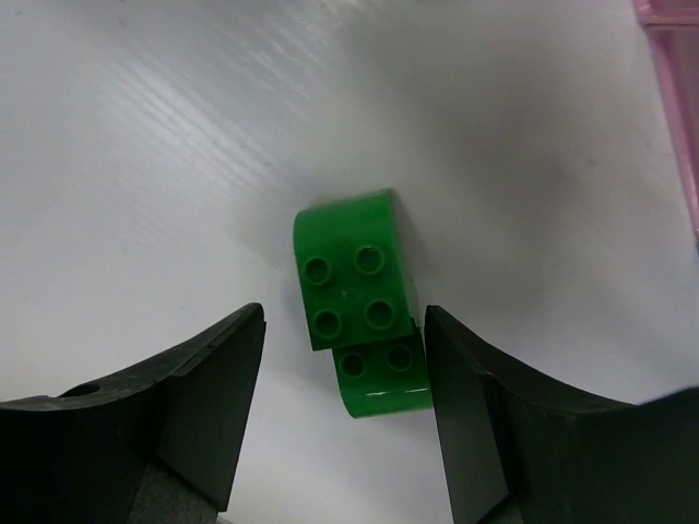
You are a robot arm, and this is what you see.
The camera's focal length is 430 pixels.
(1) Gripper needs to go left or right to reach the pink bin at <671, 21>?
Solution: right
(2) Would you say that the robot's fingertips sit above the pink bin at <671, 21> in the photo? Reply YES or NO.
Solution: NO.
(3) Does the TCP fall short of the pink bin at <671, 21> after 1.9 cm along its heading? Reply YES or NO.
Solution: YES.
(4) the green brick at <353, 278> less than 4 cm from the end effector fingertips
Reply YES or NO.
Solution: YES.
